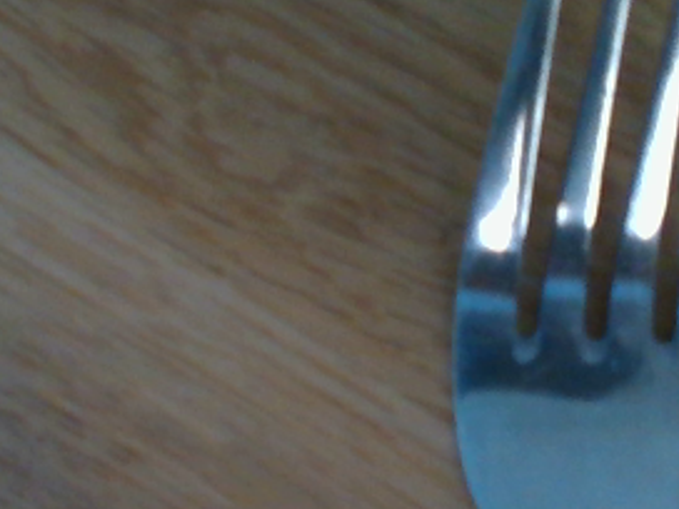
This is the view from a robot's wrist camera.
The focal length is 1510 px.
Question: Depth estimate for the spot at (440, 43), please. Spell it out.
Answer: sixteen centimetres

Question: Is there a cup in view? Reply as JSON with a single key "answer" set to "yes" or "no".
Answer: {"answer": "no"}

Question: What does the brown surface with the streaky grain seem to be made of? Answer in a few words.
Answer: Wood, or a wood-look material

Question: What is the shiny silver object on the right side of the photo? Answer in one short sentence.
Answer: It is a fork.

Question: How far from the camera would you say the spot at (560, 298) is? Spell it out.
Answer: fifteen centimetres

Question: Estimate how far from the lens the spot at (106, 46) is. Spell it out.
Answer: fifteen centimetres

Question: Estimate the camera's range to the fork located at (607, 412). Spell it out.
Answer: fifteen centimetres

